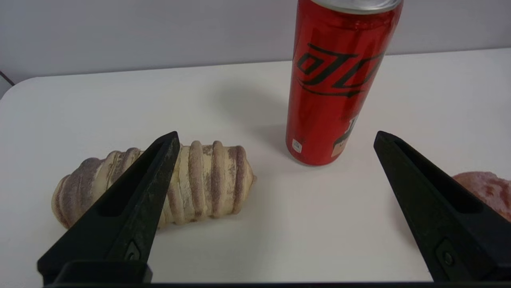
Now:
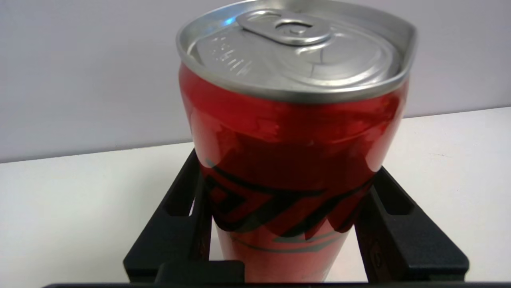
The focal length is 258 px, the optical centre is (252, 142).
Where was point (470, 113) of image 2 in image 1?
[470, 51]
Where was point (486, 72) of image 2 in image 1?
[490, 13]
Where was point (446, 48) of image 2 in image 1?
out of view
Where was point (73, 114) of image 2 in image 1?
[152, 34]
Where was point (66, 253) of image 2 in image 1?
[160, 127]
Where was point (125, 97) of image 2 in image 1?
[192, 22]
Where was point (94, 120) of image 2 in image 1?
[167, 40]
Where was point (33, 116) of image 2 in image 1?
[125, 34]
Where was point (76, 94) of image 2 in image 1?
[157, 18]
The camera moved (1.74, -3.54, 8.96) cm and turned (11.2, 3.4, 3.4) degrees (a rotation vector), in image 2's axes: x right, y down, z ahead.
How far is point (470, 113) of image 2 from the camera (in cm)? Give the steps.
Same point in image 1: (470, 51)
Lens distortion: small
Without the rotation = (470, 51) rotated by (-11.2, -3.4, -3.4) degrees = (431, 96)
Parallax in x = 431 - 470 = -39 px
Pixels from centre = 431 - 252 = 179 px
Depth = (focal length × move right - pixels from centre × move ahead) / parallax = (258 × 1.74 - 179 × 8.96) / (-39) = (448.92 - 1603.84) / (-39) = -1154.92 / (-39) = 29.6 cm
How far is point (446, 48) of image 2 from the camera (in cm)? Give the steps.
Same point in image 1: out of view, so can't triangulate
Depth ≈ 24.6 cm
